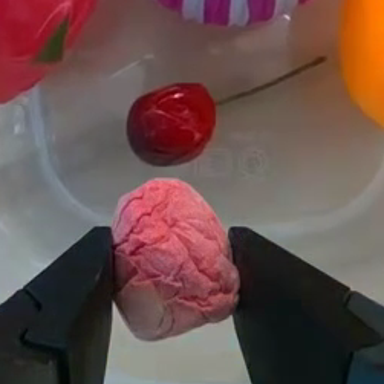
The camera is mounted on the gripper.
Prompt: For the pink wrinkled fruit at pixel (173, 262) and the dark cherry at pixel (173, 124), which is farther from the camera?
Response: The farther one is the dark cherry.

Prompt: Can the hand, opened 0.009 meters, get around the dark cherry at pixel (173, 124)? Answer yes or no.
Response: no

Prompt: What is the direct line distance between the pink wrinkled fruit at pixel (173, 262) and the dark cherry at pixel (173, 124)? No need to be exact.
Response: roughly 4 centimeters

